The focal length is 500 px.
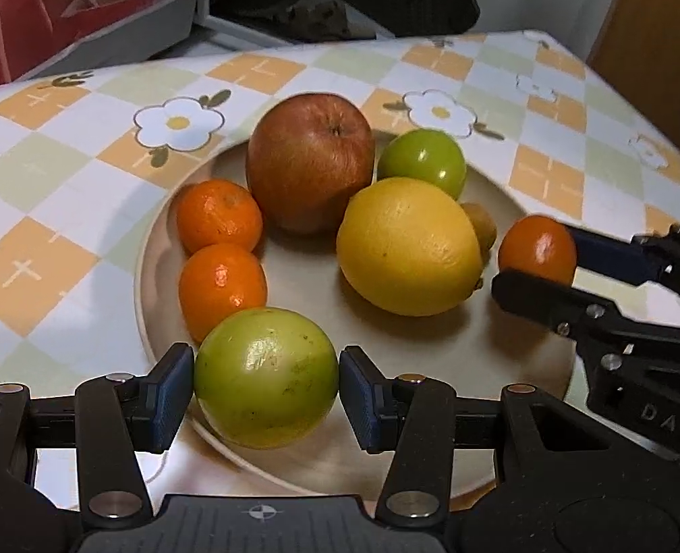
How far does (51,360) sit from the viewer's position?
185 millimetres

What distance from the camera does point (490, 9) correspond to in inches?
46.86

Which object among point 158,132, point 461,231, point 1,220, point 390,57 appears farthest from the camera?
point 390,57

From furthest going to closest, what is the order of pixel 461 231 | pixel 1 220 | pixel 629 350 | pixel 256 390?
1. pixel 1 220
2. pixel 461 231
3. pixel 629 350
4. pixel 256 390

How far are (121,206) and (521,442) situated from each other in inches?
8.86

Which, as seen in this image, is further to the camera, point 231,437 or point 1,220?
point 1,220

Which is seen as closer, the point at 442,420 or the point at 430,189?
the point at 442,420

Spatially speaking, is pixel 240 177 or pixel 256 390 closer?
pixel 256 390

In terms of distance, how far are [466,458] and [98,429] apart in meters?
0.135

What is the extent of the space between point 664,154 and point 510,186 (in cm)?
20.7

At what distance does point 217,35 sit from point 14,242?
1173 millimetres

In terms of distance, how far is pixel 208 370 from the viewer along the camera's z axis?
0.137 meters

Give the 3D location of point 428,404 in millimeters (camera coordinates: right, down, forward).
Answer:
(18, 26, 98)

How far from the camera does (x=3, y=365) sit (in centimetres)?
17.8

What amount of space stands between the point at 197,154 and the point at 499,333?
0.617 feet

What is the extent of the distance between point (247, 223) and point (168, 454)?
0.100 metres

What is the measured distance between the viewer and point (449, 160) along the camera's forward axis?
0.236m

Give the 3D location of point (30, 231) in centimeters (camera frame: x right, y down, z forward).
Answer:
(-15.5, -2.1, 22.0)

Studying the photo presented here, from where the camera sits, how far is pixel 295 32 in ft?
4.043

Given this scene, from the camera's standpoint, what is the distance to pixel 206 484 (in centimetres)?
17.2

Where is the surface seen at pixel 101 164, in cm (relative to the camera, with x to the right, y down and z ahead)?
(-13.3, -6.2, 25.6)

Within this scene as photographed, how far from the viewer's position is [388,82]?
35.3 cm

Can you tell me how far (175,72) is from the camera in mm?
322
